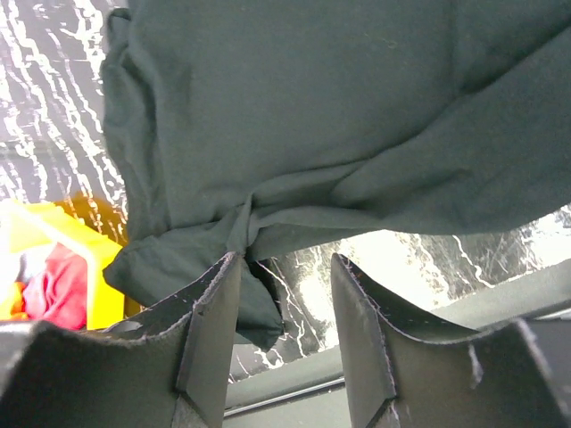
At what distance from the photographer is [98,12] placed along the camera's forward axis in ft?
1.464

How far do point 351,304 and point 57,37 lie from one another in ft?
1.978

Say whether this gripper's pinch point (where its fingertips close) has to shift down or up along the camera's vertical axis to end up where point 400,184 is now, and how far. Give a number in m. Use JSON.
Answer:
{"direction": "up", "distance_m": 0.046}

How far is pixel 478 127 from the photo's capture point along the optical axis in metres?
0.241

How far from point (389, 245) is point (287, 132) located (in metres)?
0.144

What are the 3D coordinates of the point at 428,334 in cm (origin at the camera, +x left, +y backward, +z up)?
(-2.8, -6.8, -2.3)

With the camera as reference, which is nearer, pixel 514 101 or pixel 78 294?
pixel 514 101

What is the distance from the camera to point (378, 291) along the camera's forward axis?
102mm

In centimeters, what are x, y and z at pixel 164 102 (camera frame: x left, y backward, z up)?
(14.2, -39.7, 13.2)

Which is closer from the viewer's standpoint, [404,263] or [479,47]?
[479,47]

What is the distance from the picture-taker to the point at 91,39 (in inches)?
18.23

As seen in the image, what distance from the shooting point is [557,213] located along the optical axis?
24.6cm

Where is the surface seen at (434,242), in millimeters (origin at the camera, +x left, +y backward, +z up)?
(-122, -292, -20)

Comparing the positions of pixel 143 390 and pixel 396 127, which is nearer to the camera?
pixel 143 390

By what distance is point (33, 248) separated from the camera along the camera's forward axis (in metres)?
0.594

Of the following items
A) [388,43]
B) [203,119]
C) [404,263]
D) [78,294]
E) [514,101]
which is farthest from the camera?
[78,294]

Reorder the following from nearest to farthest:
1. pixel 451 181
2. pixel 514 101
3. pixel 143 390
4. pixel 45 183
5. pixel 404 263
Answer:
pixel 143 390 → pixel 514 101 → pixel 451 181 → pixel 404 263 → pixel 45 183

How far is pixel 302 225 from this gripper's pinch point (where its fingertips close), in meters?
0.167

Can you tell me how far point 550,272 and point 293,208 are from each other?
0.205 m

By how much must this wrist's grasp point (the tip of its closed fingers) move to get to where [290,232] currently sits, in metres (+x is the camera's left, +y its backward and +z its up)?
(-0.003, -0.203, 0.005)

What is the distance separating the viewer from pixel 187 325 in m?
0.079

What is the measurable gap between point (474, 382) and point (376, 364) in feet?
0.118

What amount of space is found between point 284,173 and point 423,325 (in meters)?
0.286

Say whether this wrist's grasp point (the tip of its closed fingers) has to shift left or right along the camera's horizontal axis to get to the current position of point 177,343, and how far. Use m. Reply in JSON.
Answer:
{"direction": "left", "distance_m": 0.020}

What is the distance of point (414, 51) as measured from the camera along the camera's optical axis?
27.1cm

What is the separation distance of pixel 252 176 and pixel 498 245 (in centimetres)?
23.5

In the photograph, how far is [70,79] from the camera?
50.2 centimetres
